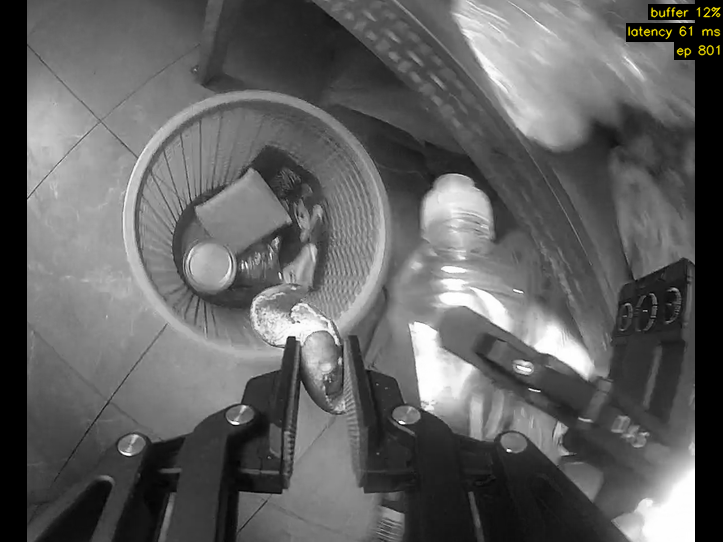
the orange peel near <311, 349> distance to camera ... 116 mm
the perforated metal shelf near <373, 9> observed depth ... 202 mm
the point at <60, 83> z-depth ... 337 mm
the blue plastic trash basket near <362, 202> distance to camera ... 348 mm
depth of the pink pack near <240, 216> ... 400 mm
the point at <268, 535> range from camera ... 471 mm
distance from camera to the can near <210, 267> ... 380 mm
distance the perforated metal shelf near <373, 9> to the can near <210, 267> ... 320 mm
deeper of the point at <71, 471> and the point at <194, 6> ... the point at <194, 6>
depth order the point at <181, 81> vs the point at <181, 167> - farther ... the point at <181, 81>
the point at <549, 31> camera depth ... 166 mm
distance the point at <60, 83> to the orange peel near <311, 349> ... 600 mm
